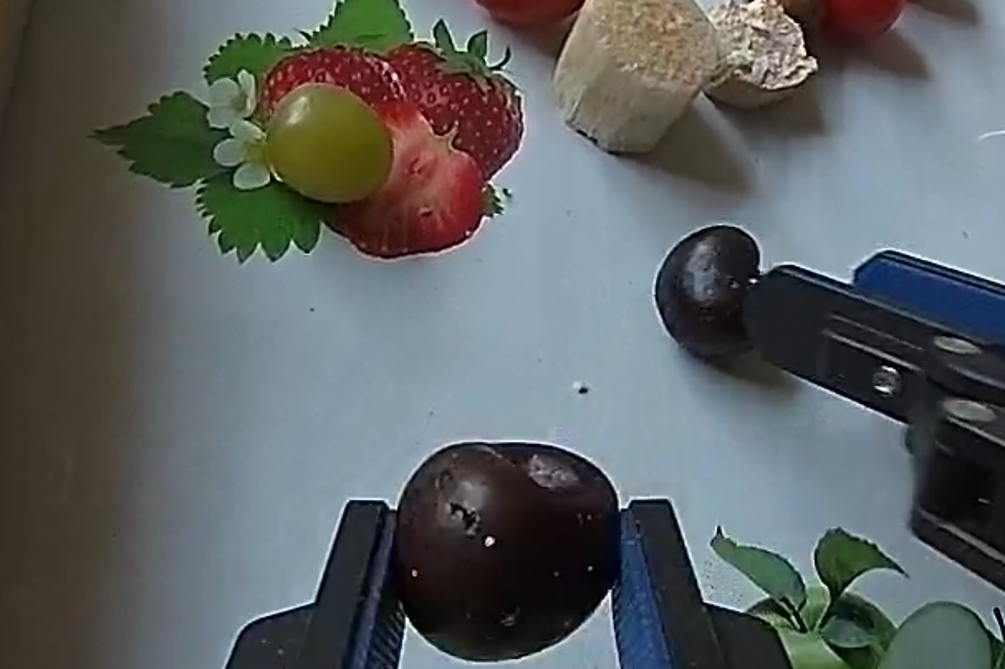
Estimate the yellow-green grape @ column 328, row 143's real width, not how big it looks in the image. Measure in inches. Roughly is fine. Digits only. 1
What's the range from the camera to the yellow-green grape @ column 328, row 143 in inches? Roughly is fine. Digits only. 8
